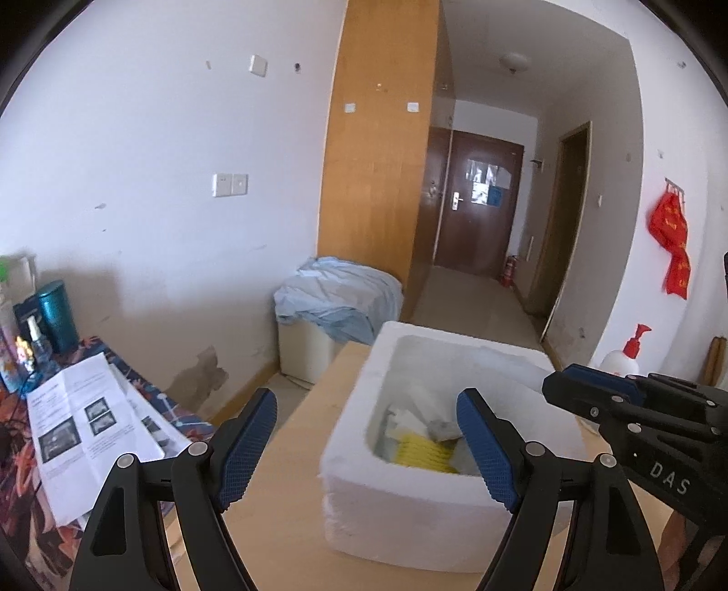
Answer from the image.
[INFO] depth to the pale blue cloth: 1308 mm
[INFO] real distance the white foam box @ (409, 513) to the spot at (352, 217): 1602 mm
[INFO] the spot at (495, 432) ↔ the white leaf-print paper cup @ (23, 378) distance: Not in this picture
